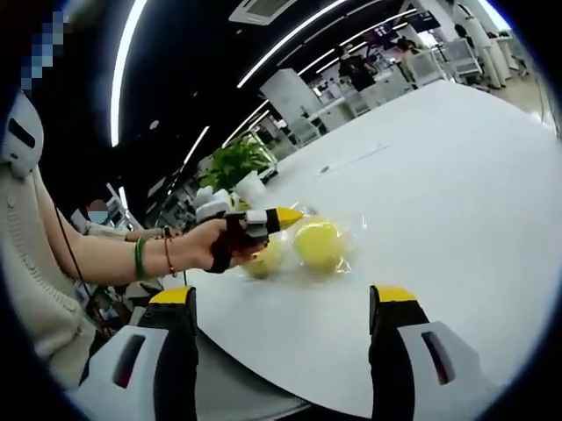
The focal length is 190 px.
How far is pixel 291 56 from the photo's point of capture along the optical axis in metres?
4.248

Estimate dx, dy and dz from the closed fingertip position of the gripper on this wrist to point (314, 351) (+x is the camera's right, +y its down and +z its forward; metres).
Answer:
(0.029, 0.120, 0.046)

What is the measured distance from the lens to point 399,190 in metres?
0.291

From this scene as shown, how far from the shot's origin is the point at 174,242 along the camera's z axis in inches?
9.85

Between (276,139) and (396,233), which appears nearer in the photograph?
(396,233)

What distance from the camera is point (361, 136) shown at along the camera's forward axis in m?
0.657

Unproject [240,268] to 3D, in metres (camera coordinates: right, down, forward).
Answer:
(-0.115, 0.169, 0.483)

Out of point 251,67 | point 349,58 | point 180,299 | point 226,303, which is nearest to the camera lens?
point 180,299

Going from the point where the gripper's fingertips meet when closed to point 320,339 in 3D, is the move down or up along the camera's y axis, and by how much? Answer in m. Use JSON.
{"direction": "down", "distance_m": 0.108}

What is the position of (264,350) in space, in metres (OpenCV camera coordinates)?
(-0.026, 0.213, 0.216)

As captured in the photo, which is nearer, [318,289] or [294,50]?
[318,289]

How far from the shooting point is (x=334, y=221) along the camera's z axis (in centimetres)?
36.9

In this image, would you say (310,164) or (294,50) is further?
(294,50)

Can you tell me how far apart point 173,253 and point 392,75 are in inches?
131.29

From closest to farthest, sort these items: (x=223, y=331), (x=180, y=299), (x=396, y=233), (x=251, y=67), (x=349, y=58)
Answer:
(x=180, y=299)
(x=396, y=233)
(x=223, y=331)
(x=349, y=58)
(x=251, y=67)

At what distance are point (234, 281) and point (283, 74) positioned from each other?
606.2 centimetres

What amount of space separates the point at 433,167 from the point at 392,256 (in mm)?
204

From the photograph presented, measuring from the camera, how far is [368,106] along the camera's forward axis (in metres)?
2.351

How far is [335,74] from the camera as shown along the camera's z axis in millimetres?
4771

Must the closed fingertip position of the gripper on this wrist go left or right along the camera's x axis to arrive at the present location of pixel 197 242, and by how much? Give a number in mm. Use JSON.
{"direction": "left", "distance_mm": 143}

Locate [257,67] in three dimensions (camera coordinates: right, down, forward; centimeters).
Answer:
(-56.5, -325.0, 339.0)

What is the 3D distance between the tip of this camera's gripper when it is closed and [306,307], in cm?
15.0

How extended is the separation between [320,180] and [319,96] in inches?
227.21

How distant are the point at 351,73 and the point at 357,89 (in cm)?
27.8

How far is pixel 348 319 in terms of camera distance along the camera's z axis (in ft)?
0.605

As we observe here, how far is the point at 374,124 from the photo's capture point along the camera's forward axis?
0.667 meters

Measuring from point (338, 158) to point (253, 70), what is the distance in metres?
4.220
